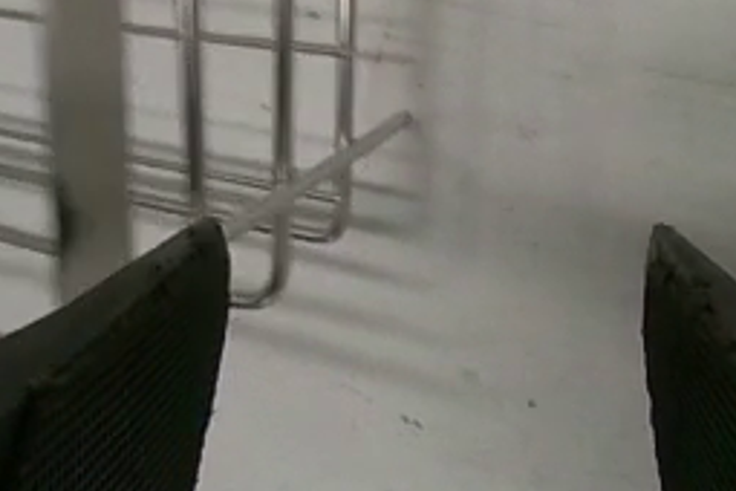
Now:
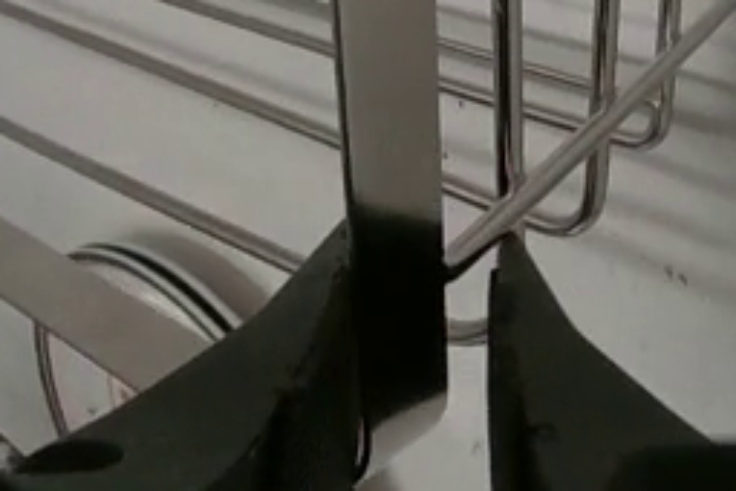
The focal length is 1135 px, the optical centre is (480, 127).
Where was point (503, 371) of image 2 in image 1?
on the gripper
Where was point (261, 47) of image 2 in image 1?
out of view
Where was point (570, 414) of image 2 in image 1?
on the gripper
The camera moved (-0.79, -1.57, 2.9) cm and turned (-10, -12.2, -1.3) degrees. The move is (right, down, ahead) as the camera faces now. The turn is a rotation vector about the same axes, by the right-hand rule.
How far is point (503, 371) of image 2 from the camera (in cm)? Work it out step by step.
Match in image 1: it moves with the camera, so can't triangulate
Depth ≈ 10.6 cm
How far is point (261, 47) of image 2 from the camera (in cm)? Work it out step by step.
Match in image 1: out of view, so can't triangulate
Depth ≈ 30.9 cm
